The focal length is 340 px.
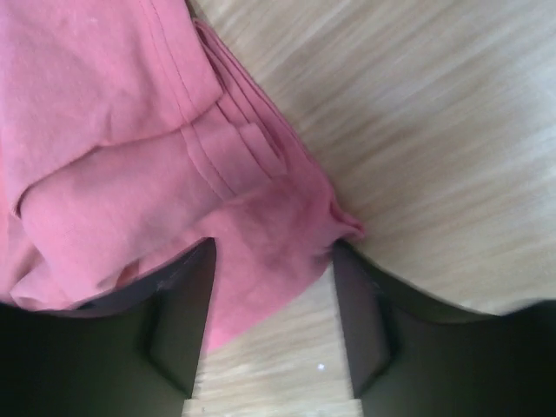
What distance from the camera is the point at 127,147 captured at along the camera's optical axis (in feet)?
0.503

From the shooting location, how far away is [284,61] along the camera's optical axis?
139mm

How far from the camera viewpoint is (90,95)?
0.150 metres

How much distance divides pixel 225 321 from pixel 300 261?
0.061m

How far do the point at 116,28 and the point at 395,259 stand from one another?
15.2 cm

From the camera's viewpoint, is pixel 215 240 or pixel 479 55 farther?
pixel 215 240

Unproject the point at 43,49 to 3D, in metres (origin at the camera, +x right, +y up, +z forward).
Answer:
(-0.108, 0.073, 0.154)

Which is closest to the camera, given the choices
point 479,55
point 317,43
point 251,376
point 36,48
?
point 479,55

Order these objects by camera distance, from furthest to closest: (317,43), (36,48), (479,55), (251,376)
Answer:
(251,376)
(36,48)
(317,43)
(479,55)

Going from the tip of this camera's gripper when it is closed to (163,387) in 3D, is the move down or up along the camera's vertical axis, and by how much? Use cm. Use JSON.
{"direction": "down", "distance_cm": 2.7}

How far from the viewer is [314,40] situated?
0.431ft

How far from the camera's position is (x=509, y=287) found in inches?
4.90

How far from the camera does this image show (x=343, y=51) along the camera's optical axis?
0.419 ft

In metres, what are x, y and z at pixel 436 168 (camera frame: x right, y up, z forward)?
(0.058, 0.014, 0.125)

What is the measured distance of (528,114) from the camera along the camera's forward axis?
0.353 feet

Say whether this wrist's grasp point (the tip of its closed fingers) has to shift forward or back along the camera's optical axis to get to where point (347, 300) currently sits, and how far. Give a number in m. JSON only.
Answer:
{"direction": "back", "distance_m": 0.029}

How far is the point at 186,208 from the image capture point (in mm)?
152

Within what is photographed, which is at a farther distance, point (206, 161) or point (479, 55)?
point (206, 161)

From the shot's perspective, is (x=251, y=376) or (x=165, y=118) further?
(x=251, y=376)

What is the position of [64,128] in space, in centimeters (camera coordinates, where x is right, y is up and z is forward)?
(-10.0, 3.7, 15.6)

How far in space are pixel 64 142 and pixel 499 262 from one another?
0.191 m

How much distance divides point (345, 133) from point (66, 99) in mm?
127

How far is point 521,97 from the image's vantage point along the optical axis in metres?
0.107

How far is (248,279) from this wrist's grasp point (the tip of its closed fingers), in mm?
24

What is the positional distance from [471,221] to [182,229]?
4.74 inches

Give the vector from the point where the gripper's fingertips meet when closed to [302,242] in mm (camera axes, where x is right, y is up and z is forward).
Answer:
(13, 3, -3)

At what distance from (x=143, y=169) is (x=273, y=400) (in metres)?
0.150
